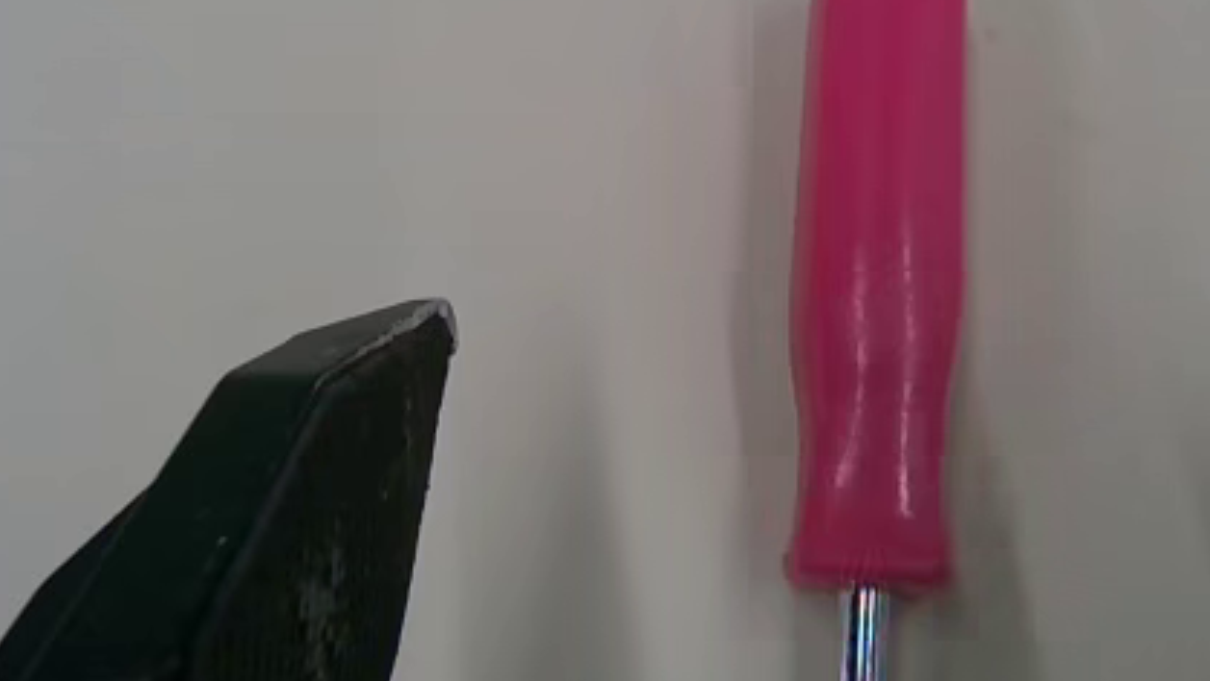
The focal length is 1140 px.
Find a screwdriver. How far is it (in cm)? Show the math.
Location: (879, 232)
Edge pixels: (798, 411), (945, 414)
Apparent size = √((945 - 798)² + (414 - 411)²) = 147 px
True size ≈ 1.7 cm
Depth = focal length × true size / apparent size = 1140 × 1.7 / 147 = 13.2 cm
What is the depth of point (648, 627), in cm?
12.9
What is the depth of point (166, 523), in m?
0.062
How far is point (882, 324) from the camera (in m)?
0.128
